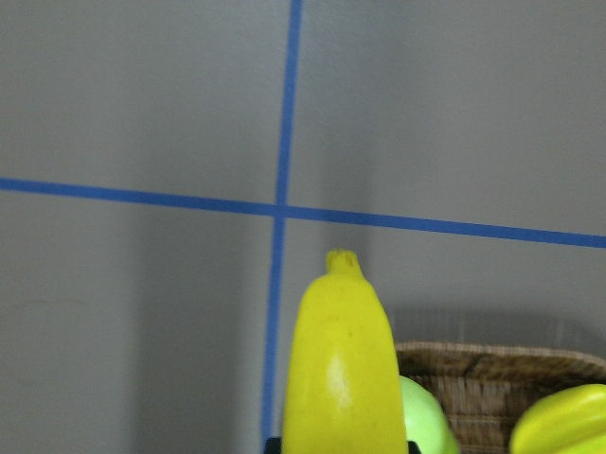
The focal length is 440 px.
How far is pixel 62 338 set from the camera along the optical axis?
1.245 feet

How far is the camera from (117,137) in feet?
1.262

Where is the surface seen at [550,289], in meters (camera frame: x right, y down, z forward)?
(0.210, 0.055, 0.370)

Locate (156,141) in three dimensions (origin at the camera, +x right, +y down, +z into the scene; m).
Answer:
(-0.129, -0.074, 0.384)

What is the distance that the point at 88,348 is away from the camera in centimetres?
37.9

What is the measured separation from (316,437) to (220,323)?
0.270 meters

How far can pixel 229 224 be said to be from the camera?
0.380 m

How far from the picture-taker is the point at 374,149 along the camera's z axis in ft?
1.241

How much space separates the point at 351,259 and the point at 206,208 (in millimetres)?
230

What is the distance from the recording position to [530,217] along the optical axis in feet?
1.224

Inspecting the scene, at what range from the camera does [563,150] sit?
37.5 cm

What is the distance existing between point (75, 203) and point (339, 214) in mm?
232

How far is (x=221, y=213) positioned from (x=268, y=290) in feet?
0.259

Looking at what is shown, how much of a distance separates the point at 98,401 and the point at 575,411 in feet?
1.243

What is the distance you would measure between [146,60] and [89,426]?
0.324m

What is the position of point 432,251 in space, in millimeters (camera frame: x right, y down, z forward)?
(110, 22, 374)

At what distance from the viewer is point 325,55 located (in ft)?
1.255

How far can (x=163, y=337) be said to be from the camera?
377 millimetres
